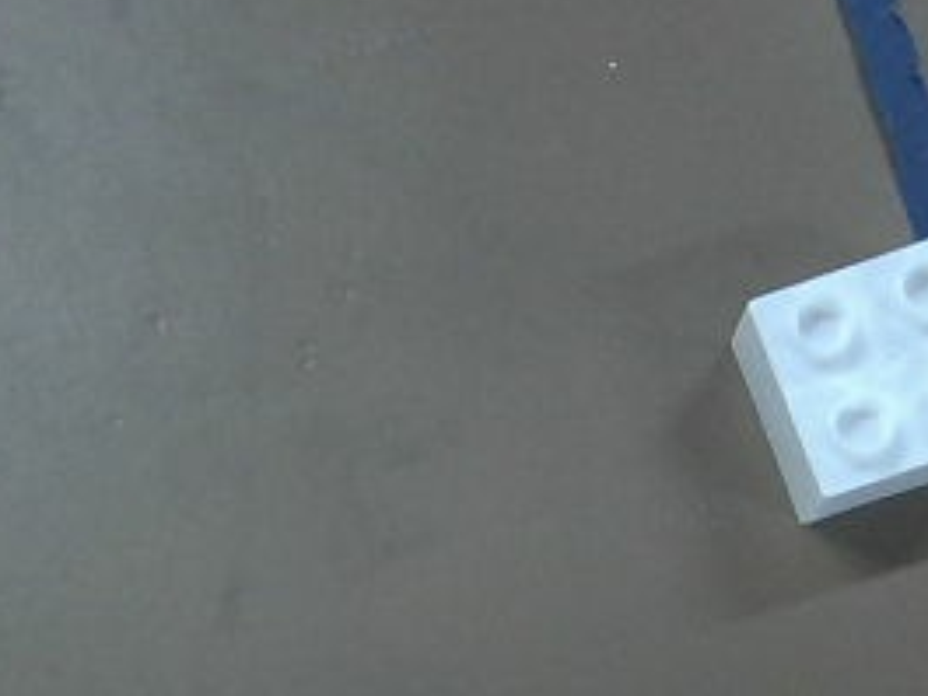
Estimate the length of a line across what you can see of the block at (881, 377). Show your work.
Real size: about 3.4 cm
Endpoints: (844, 267), (918, 485)
Apparent size = sqrt((918 - 844)^2 + (485 - 267)^2) = 230 px
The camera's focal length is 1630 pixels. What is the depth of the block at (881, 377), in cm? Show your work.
Distance = focal length * real size / apparent size = 1630 * 3.4 / 230 = 24.1 cm
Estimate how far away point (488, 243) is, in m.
0.27
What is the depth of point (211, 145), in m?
0.27
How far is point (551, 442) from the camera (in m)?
0.26
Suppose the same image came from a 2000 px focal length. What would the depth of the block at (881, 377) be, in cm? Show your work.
Distance = focal length * real size / apparent size = 2000 * 3.4 / 230 = 29.6 cm
